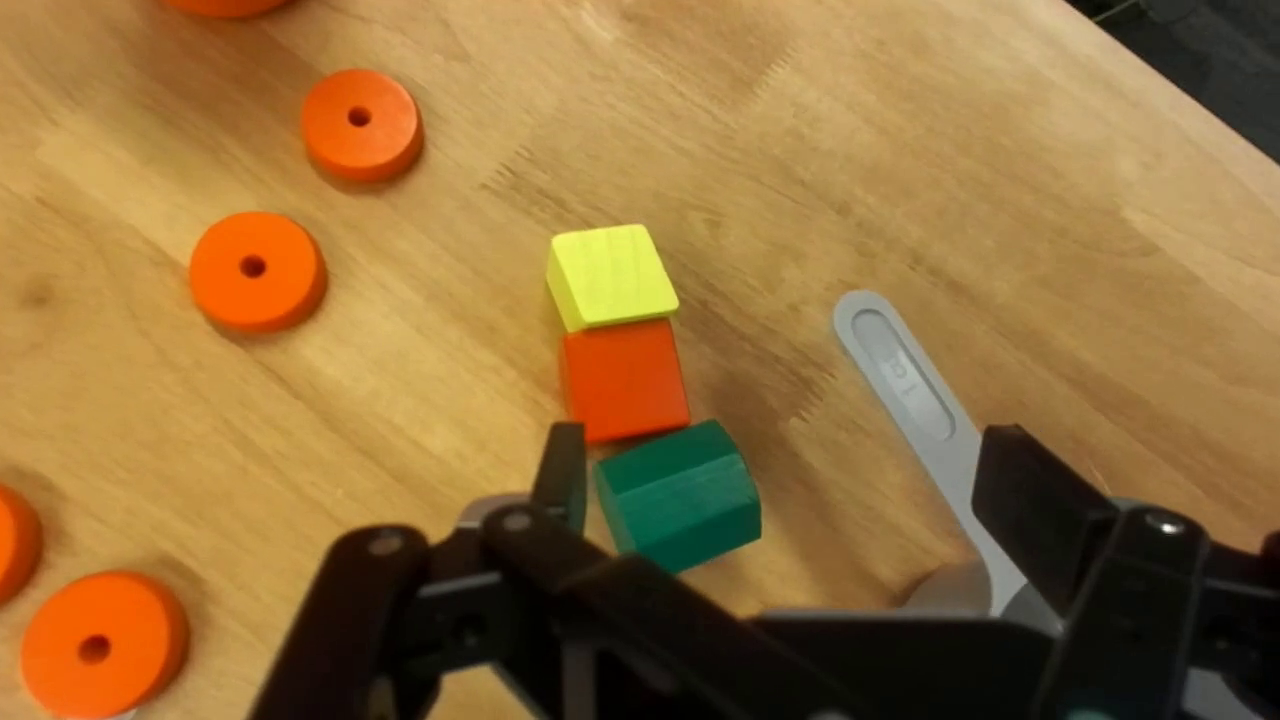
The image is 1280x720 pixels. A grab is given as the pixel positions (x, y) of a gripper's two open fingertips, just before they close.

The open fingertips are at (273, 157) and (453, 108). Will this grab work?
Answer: Yes

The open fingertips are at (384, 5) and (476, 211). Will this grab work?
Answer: No

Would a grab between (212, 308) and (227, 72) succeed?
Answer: No

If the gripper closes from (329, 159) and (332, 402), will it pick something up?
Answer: No

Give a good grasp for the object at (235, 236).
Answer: [[183, 341], [338, 215]]

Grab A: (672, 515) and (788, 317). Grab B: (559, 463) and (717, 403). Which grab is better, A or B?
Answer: B

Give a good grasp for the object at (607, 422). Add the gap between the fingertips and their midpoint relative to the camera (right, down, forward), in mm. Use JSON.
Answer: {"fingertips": [[541, 435], [702, 377]], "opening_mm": 55, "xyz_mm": [-6, 13, 230]}

